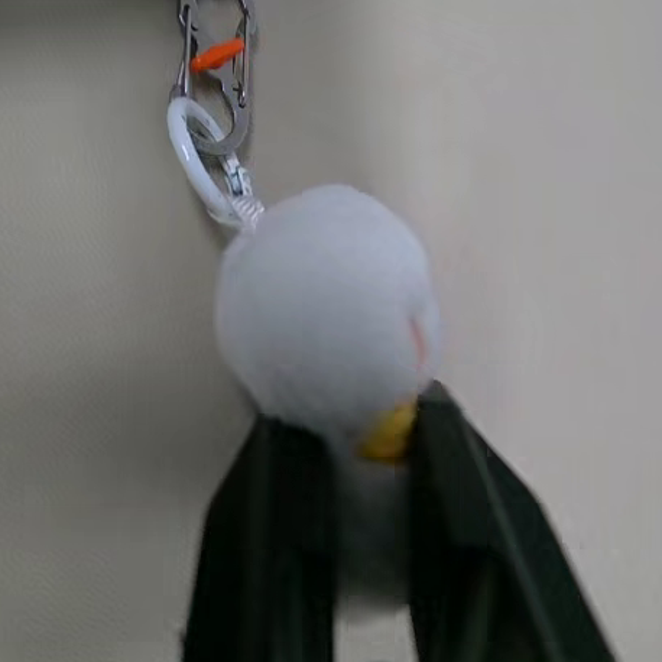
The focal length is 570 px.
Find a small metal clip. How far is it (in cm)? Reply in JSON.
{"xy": [220, 81], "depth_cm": 10.3}
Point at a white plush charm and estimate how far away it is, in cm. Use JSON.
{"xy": [325, 304], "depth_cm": 7.2}
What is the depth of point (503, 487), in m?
0.068
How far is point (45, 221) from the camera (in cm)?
9.5
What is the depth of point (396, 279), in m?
0.073
